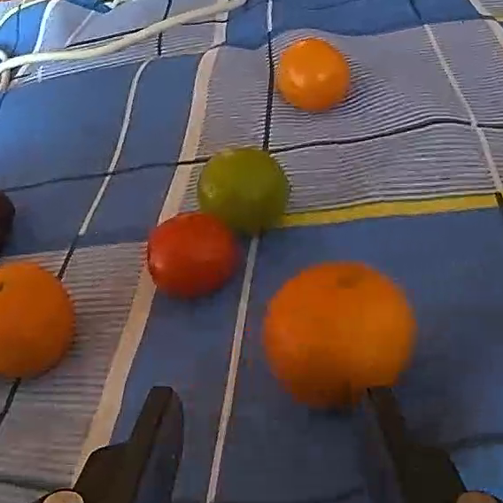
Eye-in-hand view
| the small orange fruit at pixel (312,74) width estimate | 3.4 cm |
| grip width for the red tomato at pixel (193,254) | 3.0 cm |
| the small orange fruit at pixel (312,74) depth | 23.6 cm |
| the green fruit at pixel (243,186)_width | 3.3 cm |
